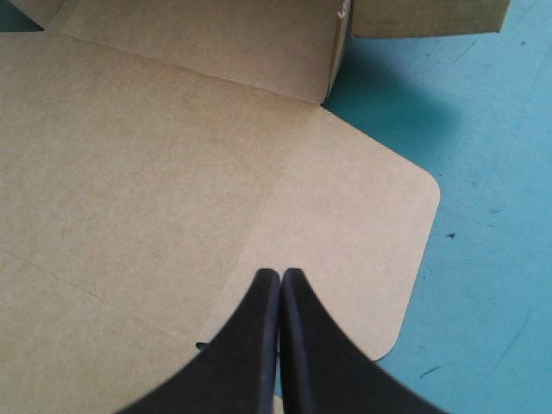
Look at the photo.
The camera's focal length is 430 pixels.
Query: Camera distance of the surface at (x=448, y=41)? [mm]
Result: The surface at (x=448, y=41) is at a depth of 342 mm.
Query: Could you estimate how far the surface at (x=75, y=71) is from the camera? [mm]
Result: Along the camera's viewing axis, the surface at (x=75, y=71) is 357 mm out.
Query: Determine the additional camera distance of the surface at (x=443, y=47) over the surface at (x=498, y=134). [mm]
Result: The depth gap between the surface at (x=498, y=134) and the farther surface at (x=443, y=47) is 47 mm.
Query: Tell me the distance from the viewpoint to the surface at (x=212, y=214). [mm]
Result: In this image, the depth of the surface at (x=212, y=214) is roughly 277 mm.
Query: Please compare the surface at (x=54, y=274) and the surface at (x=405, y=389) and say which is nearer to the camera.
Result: Of the surface at (x=54, y=274) and the surface at (x=405, y=389), the lower depth value goes to the surface at (x=405, y=389).
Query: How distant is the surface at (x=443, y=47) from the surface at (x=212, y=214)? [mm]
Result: The actual distance between the surface at (x=212, y=214) and the surface at (x=443, y=47) is close to 225 mm.
